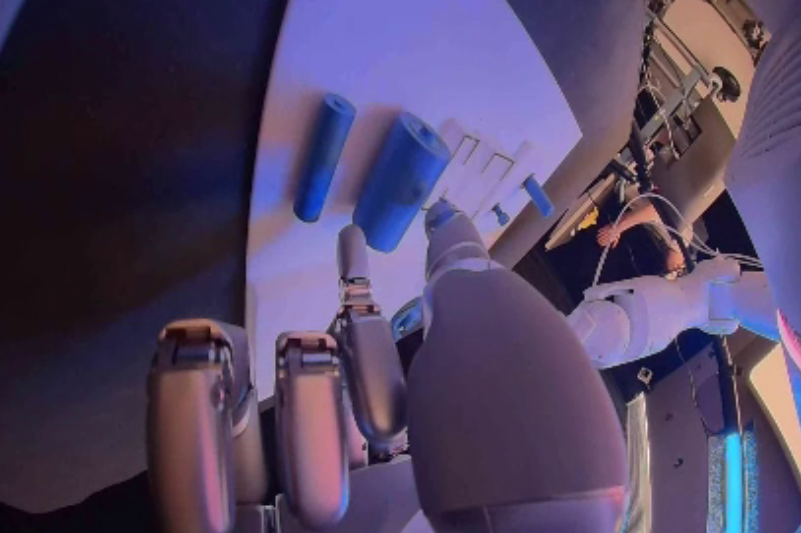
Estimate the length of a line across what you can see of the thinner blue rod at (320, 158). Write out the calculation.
True size ≈ 4.7 cm
Edge pixels: (301, 217), (341, 98)
Size in the image = √((341 - 301)² + (217 - 98)²) = 126 px
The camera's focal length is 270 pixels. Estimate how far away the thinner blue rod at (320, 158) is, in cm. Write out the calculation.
Distance = focal length · true size / size in the image = 270 · 4.7 / 126 = 10.1 cm
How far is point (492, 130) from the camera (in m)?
0.177
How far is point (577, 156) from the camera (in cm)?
35.5
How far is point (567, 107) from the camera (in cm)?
21.2
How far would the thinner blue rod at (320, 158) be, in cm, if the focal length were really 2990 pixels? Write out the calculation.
Distance = focal length · true size / size in the image = 2990 · 4.7 / 126 = 111.5 cm
